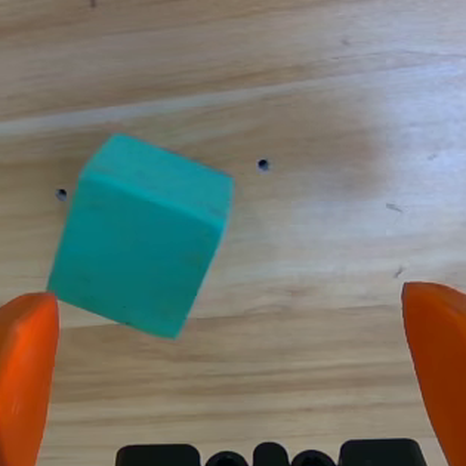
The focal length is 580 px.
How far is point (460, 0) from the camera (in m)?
0.155
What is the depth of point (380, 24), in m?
0.160
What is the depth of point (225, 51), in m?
0.168
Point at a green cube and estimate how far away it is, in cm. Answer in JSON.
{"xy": [148, 212], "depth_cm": 15.1}
